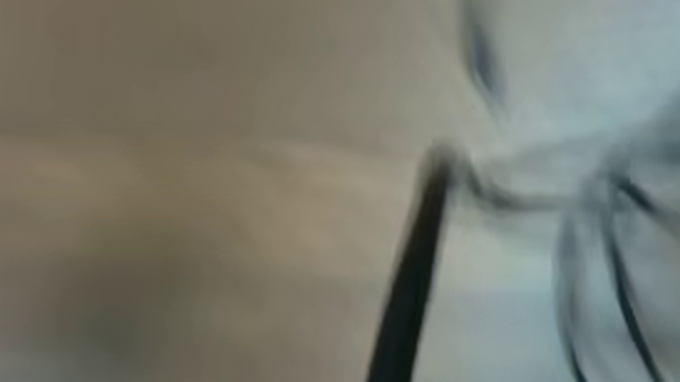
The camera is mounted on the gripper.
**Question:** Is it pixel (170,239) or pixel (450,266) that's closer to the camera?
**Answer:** Pixel (450,266), it seems.

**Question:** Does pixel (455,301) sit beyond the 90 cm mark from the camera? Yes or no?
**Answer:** No

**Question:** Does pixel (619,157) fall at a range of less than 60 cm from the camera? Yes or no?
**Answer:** Yes

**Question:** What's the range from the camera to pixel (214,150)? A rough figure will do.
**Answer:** Pixel (214,150) sits about 50 cm away.

